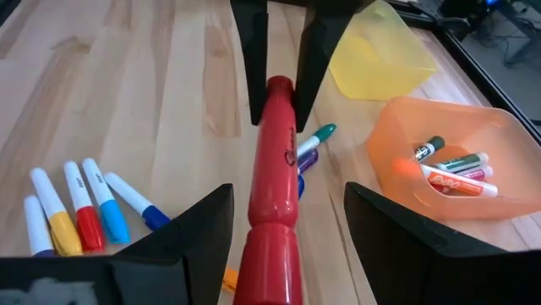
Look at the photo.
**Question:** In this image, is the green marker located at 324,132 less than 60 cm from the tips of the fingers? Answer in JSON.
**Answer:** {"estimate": true}

